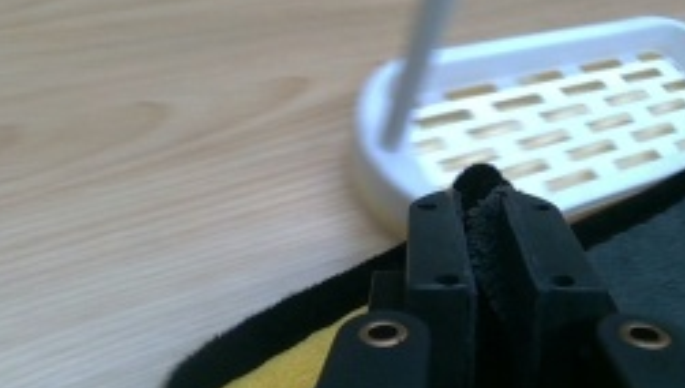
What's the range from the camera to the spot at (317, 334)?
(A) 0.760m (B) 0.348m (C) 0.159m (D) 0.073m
C

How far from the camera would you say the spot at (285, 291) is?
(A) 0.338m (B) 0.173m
B

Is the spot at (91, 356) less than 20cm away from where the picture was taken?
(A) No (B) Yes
B

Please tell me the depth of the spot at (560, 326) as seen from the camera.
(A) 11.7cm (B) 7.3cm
B

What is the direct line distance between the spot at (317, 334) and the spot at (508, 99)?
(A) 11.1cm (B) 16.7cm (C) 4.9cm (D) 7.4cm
A

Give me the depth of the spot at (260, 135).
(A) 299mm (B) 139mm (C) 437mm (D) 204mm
D

